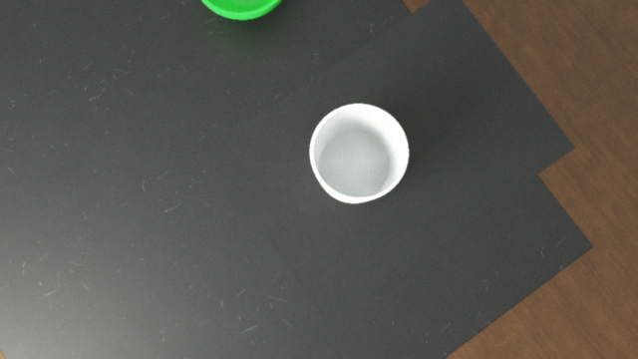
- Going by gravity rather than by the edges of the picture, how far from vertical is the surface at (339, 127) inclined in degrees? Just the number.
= 4
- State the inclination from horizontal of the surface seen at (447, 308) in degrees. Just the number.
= 0
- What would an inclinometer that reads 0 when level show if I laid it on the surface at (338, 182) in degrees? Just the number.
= 0
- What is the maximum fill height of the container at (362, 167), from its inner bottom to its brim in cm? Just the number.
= 10.6
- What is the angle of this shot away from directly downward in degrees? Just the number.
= 7
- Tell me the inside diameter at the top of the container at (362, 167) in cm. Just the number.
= 11.2
